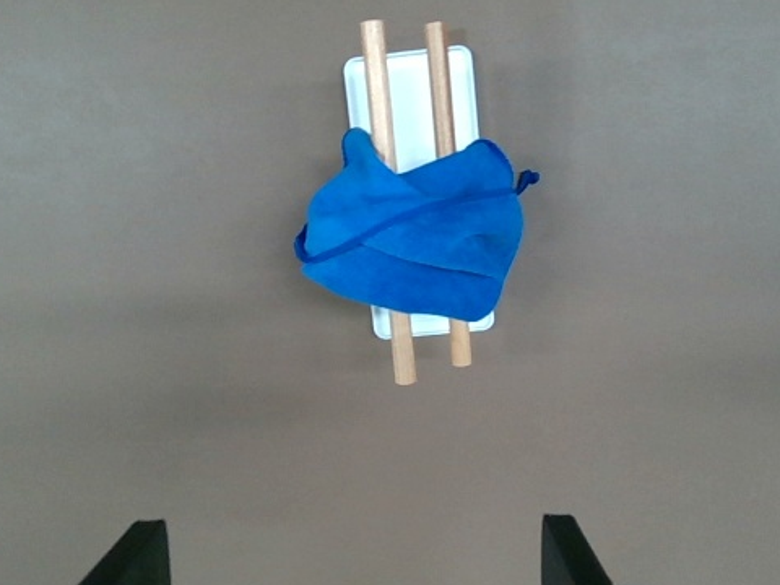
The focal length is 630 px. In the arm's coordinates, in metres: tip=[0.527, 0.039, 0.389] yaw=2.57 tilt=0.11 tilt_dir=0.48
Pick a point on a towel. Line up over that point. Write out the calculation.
Towel: pixel (420, 241)
Spot straight below the gripper: (405, 309)
Error right in the picture: about 0.011 m
Error up in the picture: about 0.048 m
Picture right, in the arm's axes = (cos(yaw), sin(yaw)) = (cos(2.57), sin(2.57)) = (-0.841, 0.541)
Picture up, in the arm's axes = (-sin(yaw), cos(yaw)) = (-0.541, -0.841)
Move = error right * picture right + error up * picture up = 0.011 * (-0.841, 0.541) + 0.048 * (-0.541, -0.841) = (-0.035, -0.034) m
New position = tip + move = (0.527, 0.039) + (-0.035, -0.034) = (0.492, 0.005) m
Length of the move = sqrt((-0.035)^2 + (-0.034)^2) = 0.049 m
Lined up before the move (within 0.02 m)? 0.049 >= 0.02, so no
